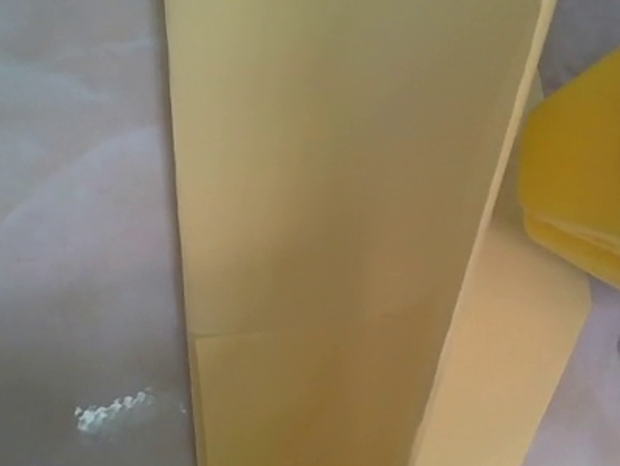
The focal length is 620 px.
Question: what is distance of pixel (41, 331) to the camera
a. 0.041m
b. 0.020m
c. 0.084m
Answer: c

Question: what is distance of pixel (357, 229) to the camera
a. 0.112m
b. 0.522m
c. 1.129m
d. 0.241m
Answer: a

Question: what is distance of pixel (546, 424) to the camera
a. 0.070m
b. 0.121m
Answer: b

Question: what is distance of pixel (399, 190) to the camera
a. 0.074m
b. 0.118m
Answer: b

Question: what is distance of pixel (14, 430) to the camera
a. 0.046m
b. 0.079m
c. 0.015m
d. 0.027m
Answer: b

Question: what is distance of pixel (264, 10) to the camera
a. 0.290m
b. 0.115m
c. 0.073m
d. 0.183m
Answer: b

